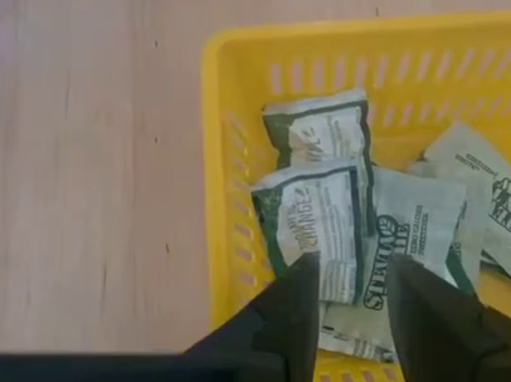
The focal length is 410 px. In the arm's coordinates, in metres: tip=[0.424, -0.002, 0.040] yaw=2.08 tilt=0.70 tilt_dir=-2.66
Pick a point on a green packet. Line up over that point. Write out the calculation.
Green packet: pixel (306, 195)
Where the gripper would land: (344, 293)
Error right in the image ~ -0.012 m
Error up in the image ~ 0.031 m
Image right, in the arm's axes = (cos(yaw), sin(yaw)) = (cos(2.08), sin(2.08)) = (-0.487, 0.873)
Image up, in the arm's axes = (-sin(yaw), cos(yaw)) = (-0.873, -0.487)
Move = error right * image right + error up * image up = -0.012 * (-0.487, 0.873) + 0.031 * (-0.873, -0.487) = (-0.021, -0.026) m
Goal = tip + move = (0.424, -0.002) + (-0.021, -0.026) = (0.403, -0.028) m
Distance to move = sqrt((-0.021)**2 + (-0.026)**2) = 0.033 m
Lined up before moving (within 0.02 m)? 0.033 >= 0.02, so no
